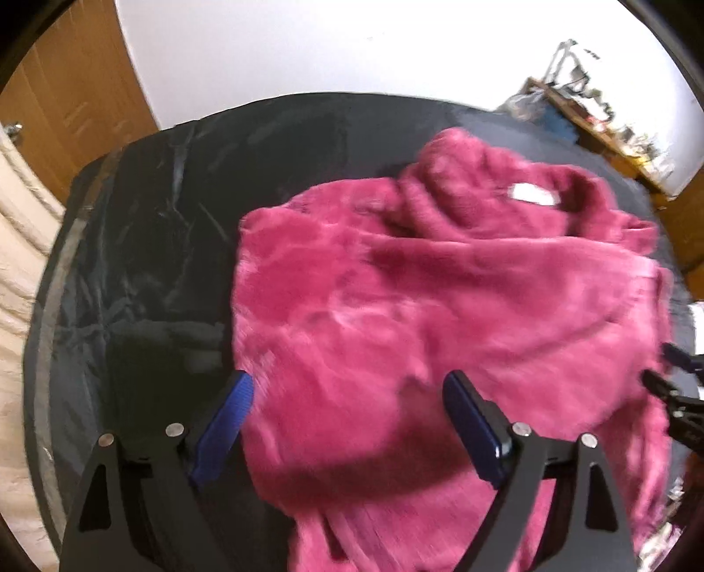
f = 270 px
Which would the camera see as farther away: the dark bed seen at 166,247 or the pink fleece robe seen at 440,308?
dark bed

What's the camera's distance to point 270,410? (Unit: m)
0.120

Point 269,368 — depth? (Unit: m)
0.129

How far from the camera would you say point 152,181 is? (Unit: m)
0.239

Give me the depth of point 567,209. (Unit: m)
0.194

Hey, which is nearer the camera, point 372,198 or point 519,338?
point 519,338

